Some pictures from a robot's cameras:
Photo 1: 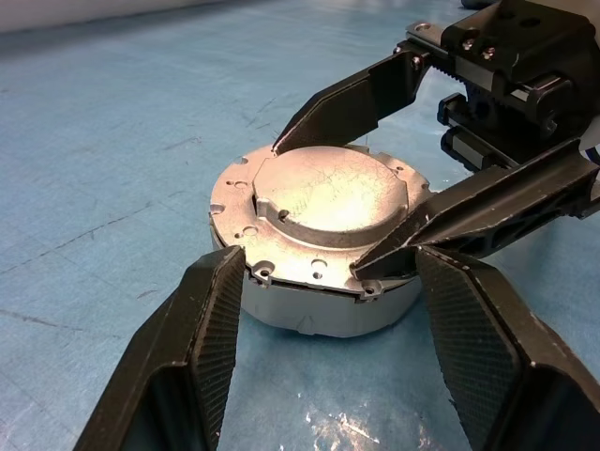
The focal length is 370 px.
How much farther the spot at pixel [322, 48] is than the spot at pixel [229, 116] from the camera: 164 millimetres.
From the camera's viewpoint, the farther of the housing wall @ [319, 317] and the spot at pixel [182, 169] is the spot at pixel [182, 169].
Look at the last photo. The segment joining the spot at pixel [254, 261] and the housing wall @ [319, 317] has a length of 32 millimetres.
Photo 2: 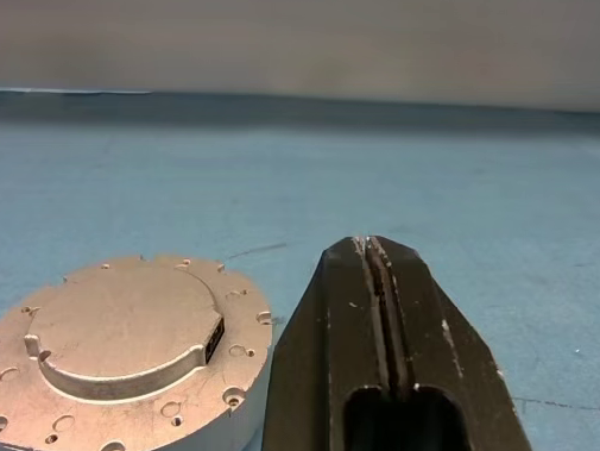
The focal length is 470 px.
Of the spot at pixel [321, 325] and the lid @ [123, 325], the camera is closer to the spot at pixel [321, 325].
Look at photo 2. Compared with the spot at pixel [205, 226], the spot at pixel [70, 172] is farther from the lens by 73 millimetres.
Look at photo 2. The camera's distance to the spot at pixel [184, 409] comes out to 134 millimetres.
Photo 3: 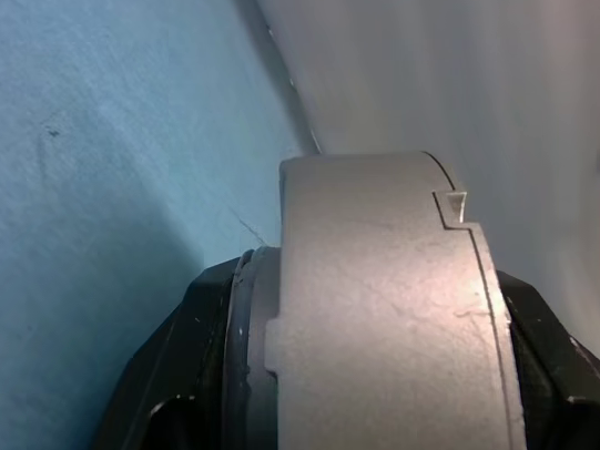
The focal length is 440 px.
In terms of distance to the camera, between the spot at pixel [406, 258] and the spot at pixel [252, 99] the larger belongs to the spot at pixel [252, 99].
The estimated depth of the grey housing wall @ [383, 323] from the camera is 63 millimetres.
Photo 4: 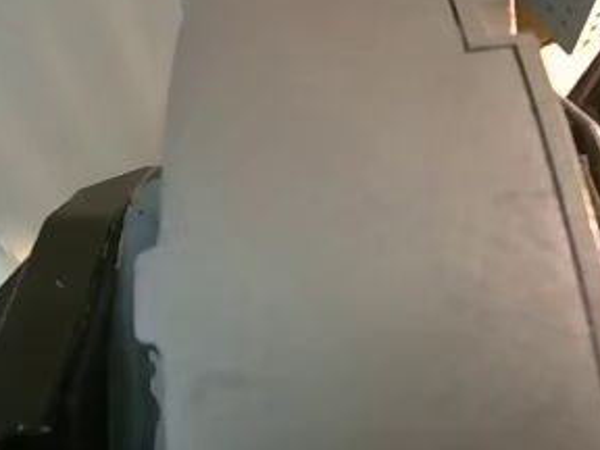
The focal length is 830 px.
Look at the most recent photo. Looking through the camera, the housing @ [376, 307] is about 64 millimetres away.
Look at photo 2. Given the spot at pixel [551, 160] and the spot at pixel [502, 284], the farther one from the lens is the spot at pixel [551, 160].
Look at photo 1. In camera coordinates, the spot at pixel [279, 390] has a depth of 133 millimetres.
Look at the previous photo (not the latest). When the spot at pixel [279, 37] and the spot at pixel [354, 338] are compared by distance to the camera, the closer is the spot at pixel [354, 338].
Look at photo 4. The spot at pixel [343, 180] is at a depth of 68 millimetres.
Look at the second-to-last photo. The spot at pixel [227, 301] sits 77 millimetres from the camera.
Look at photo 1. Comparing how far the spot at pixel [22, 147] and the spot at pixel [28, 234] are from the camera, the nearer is the spot at pixel [28, 234].
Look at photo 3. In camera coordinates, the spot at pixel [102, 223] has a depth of 117 millimetres.
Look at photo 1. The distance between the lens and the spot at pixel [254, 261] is 127 millimetres.
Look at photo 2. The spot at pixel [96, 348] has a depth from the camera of 143 millimetres.
